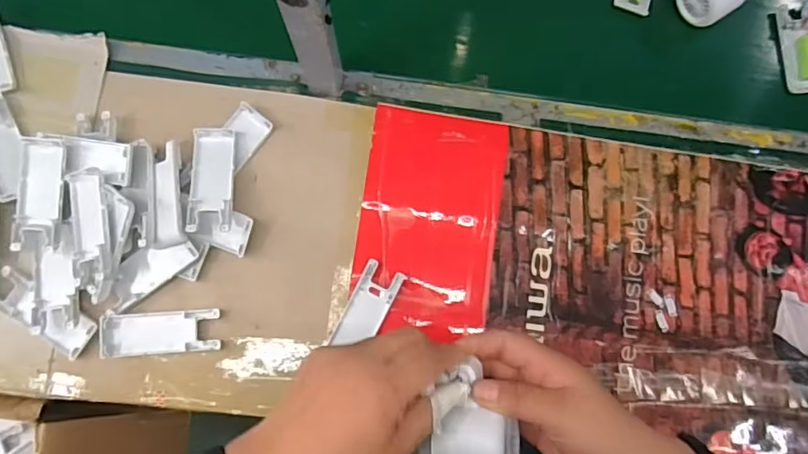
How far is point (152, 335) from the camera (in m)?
0.512
